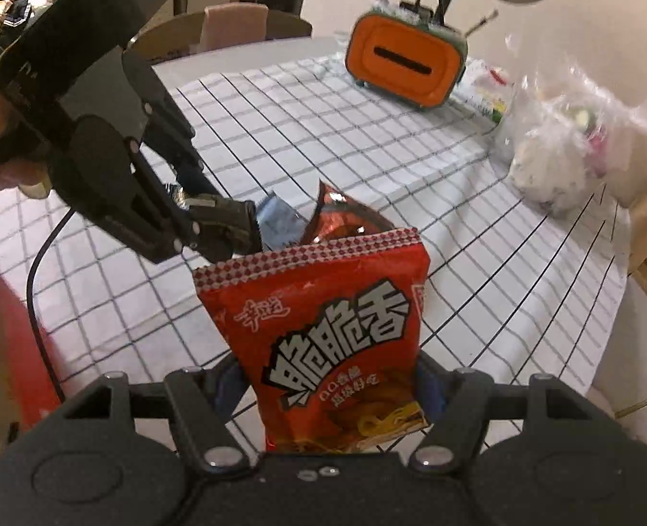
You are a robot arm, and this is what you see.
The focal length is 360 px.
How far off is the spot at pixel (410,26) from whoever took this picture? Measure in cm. 45.3
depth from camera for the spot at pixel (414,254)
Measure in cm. 13.5
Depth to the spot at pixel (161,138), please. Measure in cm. 20.1
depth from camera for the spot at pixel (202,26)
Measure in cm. 64.3
